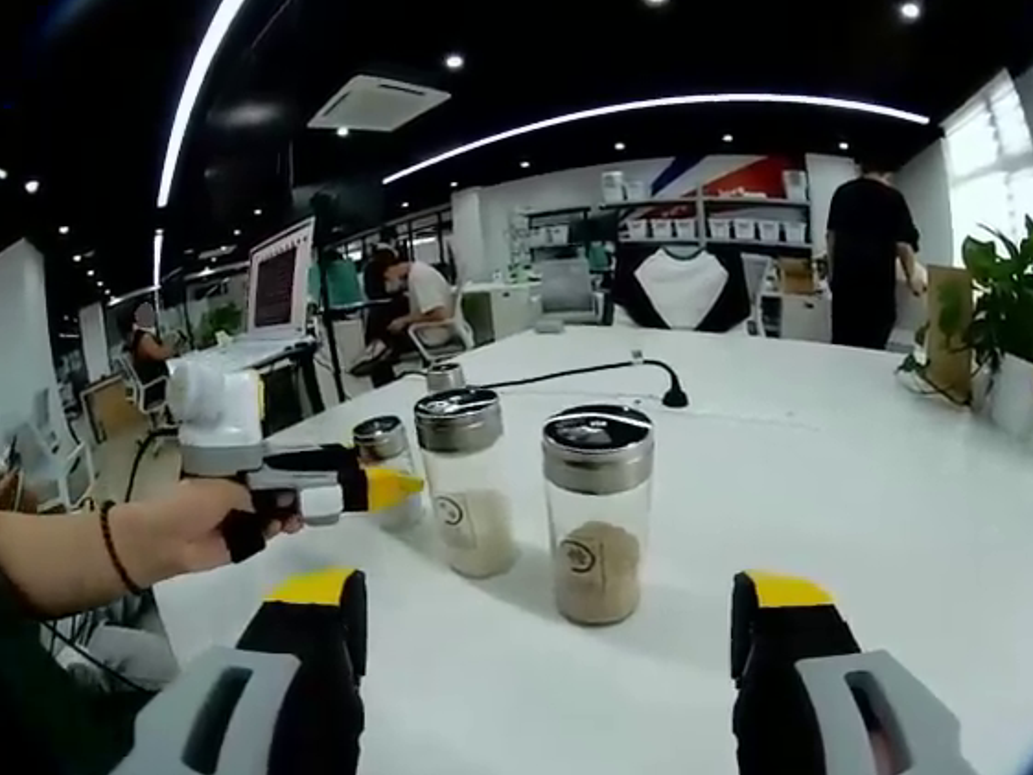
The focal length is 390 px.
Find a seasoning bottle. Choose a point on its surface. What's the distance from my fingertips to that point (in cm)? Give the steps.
Where the fingertips would meet: pixel (580, 561), depth ≈ 12.8 cm
Seasoning bottle: pixel (599, 448), depth ≈ 16.1 cm
Forward = object depth - fingertip depth = 16.1 - 12.8 = 3.3 cm
Right of the fingertips ≈ 1.0 cm
Down from the fingertips ≈ -3.6 cm
Distance = √(forward² + right² + down²) = √(3.3² + 1.0² + (-3.6)²) = 5.0 cm
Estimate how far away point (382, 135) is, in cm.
326.9
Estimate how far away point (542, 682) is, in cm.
16.6
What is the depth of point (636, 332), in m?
1.037
